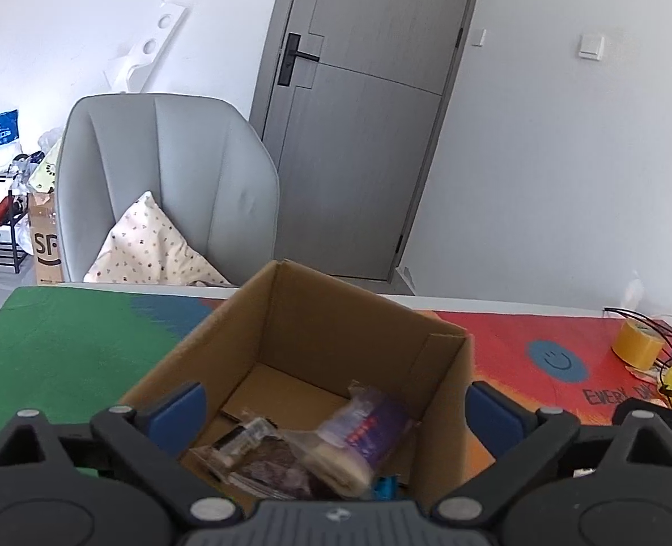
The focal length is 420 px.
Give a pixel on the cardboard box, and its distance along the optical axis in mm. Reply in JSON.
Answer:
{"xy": [343, 338], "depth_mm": 320}

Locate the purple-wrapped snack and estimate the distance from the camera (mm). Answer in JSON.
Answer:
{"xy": [366, 431], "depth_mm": 230}

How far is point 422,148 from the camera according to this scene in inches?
77.15

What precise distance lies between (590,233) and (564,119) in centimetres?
39.7

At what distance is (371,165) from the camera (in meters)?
1.941

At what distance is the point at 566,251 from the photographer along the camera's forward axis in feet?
3.786

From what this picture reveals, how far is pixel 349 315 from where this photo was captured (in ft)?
1.026

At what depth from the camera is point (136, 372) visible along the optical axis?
31.5 cm

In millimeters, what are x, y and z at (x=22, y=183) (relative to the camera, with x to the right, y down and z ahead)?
(-1175, -346, 1245)

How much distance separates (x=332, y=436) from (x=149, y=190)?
684 millimetres

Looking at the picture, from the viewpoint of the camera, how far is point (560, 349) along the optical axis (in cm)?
51.3

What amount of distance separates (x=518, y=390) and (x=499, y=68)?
1512mm

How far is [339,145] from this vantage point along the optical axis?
185.5 cm

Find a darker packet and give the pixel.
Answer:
(269, 465)

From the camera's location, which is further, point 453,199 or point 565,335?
point 453,199

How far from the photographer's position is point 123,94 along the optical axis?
27.33 inches

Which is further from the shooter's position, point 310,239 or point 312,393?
point 310,239

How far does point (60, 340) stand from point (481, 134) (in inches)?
65.41

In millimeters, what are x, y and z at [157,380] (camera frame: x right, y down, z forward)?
(-86, 51, 186)

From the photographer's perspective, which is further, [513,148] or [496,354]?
[513,148]
